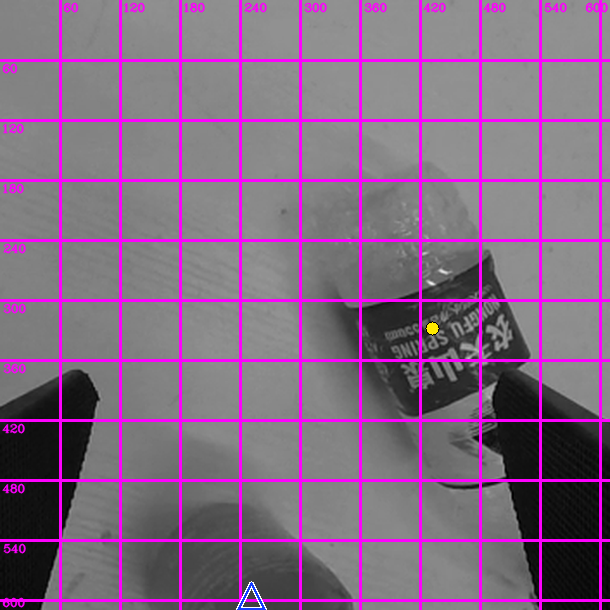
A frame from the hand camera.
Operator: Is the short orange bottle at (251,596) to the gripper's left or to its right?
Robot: left
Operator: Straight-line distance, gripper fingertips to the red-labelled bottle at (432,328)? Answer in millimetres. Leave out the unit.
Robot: 124
